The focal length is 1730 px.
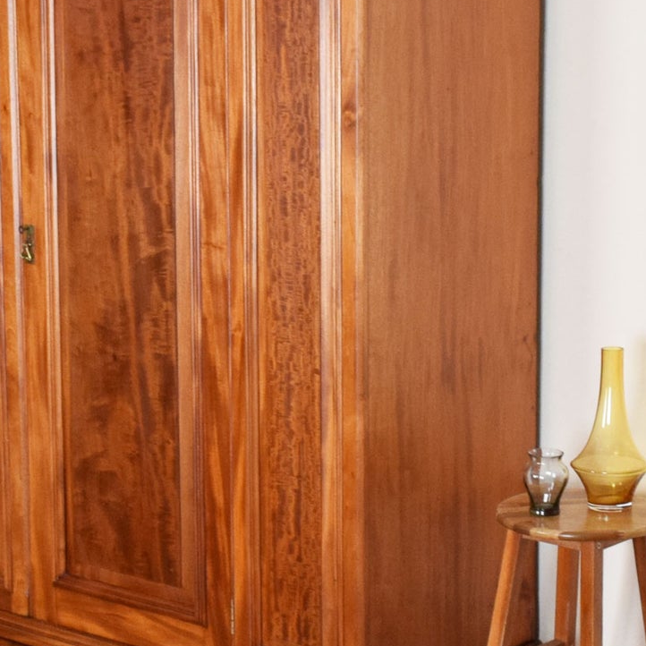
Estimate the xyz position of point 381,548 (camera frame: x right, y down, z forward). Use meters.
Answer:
(0.10, 0.40, 3.09)

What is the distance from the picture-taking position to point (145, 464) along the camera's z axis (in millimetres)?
3349

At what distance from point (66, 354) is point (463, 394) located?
804mm

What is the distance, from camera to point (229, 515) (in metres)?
3.23

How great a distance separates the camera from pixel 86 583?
348cm

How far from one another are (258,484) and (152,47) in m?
0.83

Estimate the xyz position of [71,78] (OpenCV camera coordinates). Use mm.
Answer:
(-486, -473, 3321)

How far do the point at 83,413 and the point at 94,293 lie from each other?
247mm

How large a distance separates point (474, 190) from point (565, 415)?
0.51 m

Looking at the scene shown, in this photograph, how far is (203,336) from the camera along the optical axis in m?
3.22

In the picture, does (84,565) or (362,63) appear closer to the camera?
(362,63)

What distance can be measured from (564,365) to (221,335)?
69cm

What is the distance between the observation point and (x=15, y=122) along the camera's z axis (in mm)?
3424

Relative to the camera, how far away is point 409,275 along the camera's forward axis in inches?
121

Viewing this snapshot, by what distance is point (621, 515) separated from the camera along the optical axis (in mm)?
3101

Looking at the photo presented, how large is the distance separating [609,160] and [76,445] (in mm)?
1181

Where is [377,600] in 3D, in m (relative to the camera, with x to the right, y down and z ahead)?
(0.10, 0.50, 3.10)

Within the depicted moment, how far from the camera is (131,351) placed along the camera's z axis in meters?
3.33

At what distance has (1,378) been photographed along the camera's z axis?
3.56m
